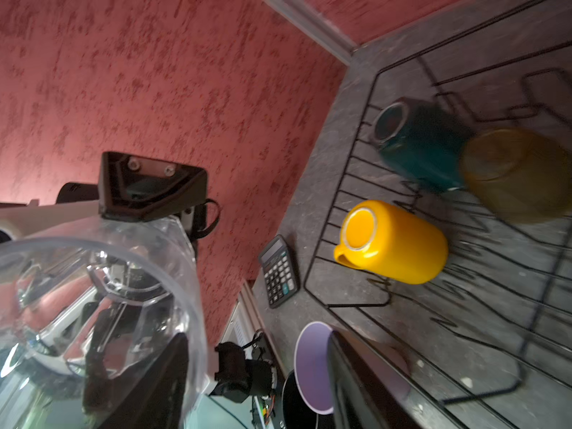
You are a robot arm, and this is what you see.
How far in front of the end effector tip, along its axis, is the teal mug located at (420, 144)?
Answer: approximately 20 centimetres
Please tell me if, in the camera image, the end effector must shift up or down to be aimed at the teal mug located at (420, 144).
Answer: up
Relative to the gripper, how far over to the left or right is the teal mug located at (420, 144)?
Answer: right by 18 centimetres
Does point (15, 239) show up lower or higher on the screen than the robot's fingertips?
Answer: higher
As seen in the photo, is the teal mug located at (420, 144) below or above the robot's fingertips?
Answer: above
